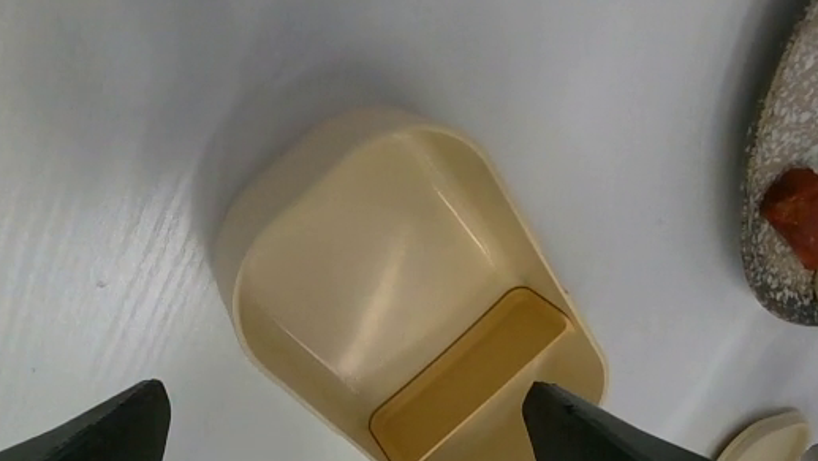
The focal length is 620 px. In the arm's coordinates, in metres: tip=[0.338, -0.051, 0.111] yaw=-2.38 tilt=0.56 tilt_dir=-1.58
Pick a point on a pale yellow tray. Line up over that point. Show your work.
Pale yellow tray: at (390, 290)
Spot straight below the gripper: (251, 258)
Error right in the image ≈ 0.058 m
Error up in the image ≈ -0.023 m
Image right, in the arm's axes = (cos(yaw), sin(yaw)) = (cos(-2.38), sin(-2.38)) = (-0.724, -0.690)
Image up, in the arm's axes = (-sin(yaw), cos(yaw)) = (0.690, -0.724)
Move = error right · image right + error up · image up = 0.058 · (-0.724, -0.690) + (-0.023) · (0.690, -0.724) = (-0.058, -0.023) m
Goal = tip + move = (0.338, -0.051) + (-0.058, -0.023) = (0.280, -0.074) m
Length of the move = √((-0.058)² + (-0.023)²) = 0.062 m
Lined up before moving (within 0.02 m)? 0.062 ≥ 0.02, so no
